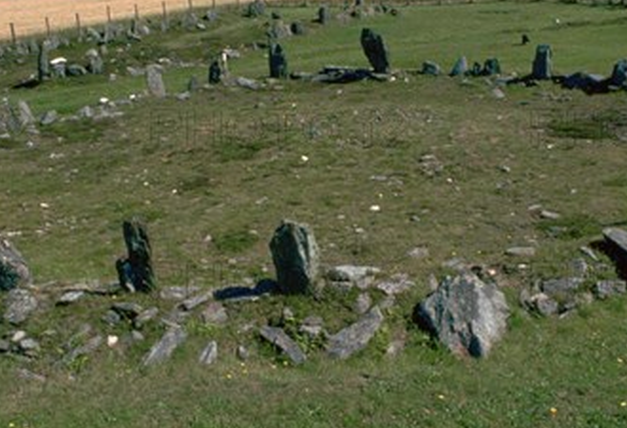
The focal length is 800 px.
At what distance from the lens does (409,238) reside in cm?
1655

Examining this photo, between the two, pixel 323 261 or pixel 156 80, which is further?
pixel 156 80

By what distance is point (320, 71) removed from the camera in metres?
36.1

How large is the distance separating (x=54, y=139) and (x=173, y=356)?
1730 centimetres

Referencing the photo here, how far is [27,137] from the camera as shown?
2792 centimetres

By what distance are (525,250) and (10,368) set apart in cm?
922

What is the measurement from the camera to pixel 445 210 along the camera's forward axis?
59.5ft

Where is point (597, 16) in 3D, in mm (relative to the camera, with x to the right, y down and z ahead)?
(17572, -12223, 48735)

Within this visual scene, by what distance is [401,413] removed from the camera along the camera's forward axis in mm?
10915

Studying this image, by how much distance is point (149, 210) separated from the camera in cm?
2007

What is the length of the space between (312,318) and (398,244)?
12.1 ft

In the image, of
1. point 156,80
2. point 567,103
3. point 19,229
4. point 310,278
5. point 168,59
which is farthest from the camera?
point 168,59

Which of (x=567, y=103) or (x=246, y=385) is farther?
(x=567, y=103)

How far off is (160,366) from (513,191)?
10216 millimetres

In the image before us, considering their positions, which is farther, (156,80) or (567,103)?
(156,80)

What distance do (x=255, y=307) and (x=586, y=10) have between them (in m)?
45.2

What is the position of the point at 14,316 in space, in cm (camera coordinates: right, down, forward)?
(-511, 175, 1391)

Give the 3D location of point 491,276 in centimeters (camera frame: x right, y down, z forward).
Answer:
(316, 111, 1420)

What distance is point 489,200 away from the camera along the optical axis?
61.0 feet

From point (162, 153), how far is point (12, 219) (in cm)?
627

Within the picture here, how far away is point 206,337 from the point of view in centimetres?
1303

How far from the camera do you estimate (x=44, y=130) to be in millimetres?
28883

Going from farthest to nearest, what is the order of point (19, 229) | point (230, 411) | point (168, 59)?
point (168, 59), point (19, 229), point (230, 411)
